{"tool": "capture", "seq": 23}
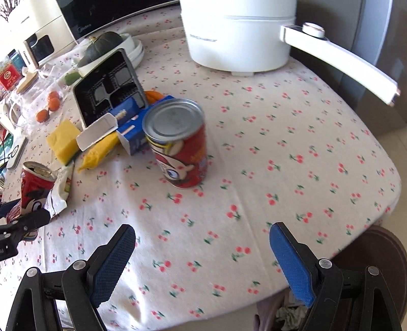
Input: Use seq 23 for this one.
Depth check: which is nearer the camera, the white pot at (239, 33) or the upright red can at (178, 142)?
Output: The upright red can sits closer.
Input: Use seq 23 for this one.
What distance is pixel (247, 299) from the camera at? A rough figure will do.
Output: Depth: 14 cm.
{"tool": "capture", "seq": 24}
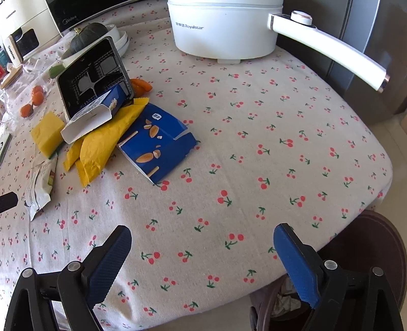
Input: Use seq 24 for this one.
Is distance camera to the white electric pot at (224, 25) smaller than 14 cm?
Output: No.
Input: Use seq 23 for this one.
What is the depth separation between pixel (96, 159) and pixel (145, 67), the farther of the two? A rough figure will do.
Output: About 18 cm.
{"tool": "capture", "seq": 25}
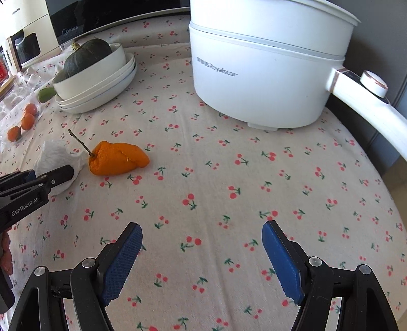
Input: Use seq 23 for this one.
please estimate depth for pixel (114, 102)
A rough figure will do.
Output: It's roughly 24 cm from the lens.
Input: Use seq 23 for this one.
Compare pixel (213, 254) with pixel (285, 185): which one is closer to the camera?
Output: Pixel (213, 254) is in front.
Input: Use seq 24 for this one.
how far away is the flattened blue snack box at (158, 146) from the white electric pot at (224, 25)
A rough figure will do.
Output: Roughly 22 cm.
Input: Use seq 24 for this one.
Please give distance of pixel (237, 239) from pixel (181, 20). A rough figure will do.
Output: ~34 cm
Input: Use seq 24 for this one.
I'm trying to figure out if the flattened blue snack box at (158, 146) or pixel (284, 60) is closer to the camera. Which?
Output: The flattened blue snack box at (158, 146) is closer to the camera.
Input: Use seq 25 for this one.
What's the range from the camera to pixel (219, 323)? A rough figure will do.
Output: Roughly 10 cm from the viewpoint.
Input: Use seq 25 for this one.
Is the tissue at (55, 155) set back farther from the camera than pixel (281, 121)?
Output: No.
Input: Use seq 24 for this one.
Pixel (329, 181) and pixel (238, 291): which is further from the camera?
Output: The farther one is pixel (329, 181).
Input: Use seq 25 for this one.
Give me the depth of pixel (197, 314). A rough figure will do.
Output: Pixel (197, 314) sits about 11 cm away.
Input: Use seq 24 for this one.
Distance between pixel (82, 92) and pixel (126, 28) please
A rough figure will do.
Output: ~29 cm
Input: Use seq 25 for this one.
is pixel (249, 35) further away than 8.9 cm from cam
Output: Yes.
